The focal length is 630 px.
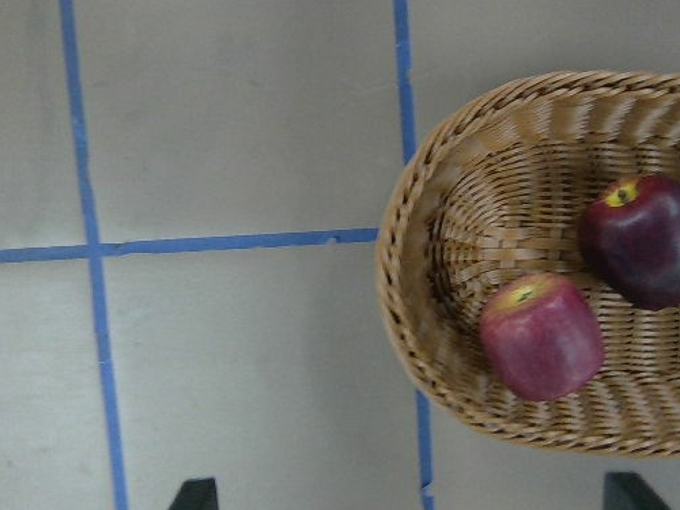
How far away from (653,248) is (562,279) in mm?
58

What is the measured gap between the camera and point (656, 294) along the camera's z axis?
39.5cm

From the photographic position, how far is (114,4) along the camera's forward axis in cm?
45.6

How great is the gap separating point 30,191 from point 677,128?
0.45 meters

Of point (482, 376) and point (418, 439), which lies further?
point (418, 439)

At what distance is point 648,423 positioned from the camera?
408mm

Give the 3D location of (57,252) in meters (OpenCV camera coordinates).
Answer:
(-0.207, -0.002, 0.470)

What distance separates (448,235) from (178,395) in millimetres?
231

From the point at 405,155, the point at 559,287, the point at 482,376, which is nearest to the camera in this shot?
the point at 559,287

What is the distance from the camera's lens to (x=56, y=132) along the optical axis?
464mm

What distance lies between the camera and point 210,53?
0.46m

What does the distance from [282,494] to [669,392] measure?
0.29 m

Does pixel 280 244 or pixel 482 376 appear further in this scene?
pixel 280 244

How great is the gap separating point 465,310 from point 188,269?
0.20 meters

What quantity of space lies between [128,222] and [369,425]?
0.23 m

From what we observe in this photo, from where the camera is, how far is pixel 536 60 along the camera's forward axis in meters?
0.45

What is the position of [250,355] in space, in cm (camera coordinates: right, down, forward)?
(-6.6, 7.5, 47.2)

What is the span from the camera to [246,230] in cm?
46.5

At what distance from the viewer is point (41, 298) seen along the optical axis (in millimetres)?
473

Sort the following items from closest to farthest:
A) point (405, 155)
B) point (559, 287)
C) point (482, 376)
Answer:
1. point (559, 287)
2. point (482, 376)
3. point (405, 155)

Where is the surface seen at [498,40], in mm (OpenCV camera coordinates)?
(112, -152, 447)

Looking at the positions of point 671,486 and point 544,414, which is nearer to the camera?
point 544,414

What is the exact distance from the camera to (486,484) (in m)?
0.47
